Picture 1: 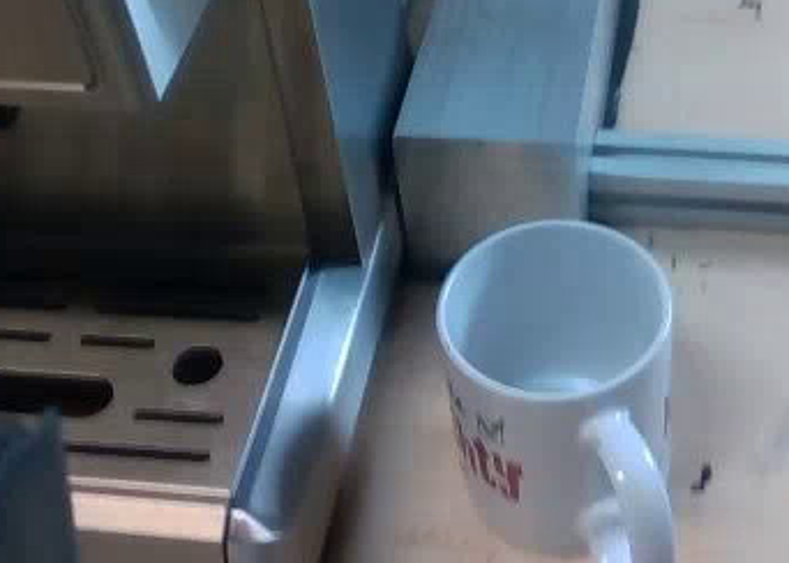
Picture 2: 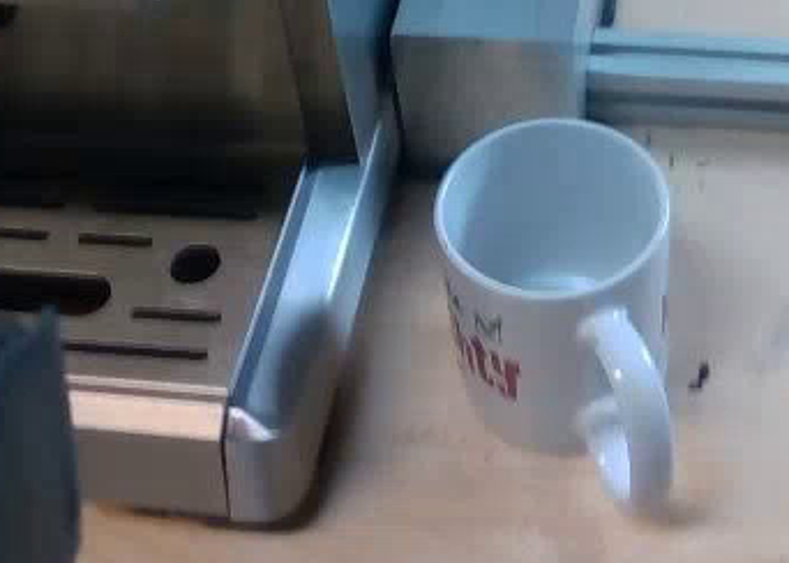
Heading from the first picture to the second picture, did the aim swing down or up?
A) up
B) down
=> B
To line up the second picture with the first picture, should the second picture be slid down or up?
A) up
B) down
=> B
